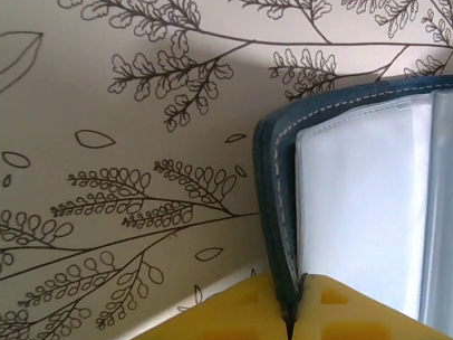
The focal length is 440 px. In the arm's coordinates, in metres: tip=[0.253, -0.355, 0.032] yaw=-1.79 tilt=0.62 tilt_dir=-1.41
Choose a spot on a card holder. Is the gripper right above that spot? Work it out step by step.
Card holder: at (275, 195)
Spot straight below the gripper: (252, 267)
Error right in the image ≈ -0.006 m (as if seen from straight overhead; perspective puts the point's pixel right of the landing spot)
Error up in the image ≈ 0.026 m
Image right, in the arm's axes = (cos(yaw), sin(yaw)) = (cos(-1.79), sin(-1.79)) = (-0.217, -0.976)
Image up, in the arm's axes = (-sin(yaw), cos(yaw)) = (0.976, -0.217)
Move = error right × image right + error up × image up = -0.006 × (-0.217, -0.976) + 0.026 × (0.976, -0.217) = (0.027, 0.000) m
New position = tip + move = (0.253, -0.355) + (0.027, 0.000) = (0.280, -0.355) m
Length of the move = √(0.027² + 0.000²) = 0.027 m
Lined up (within 0.02 m)? 0.027 ≥ 0.02, so no
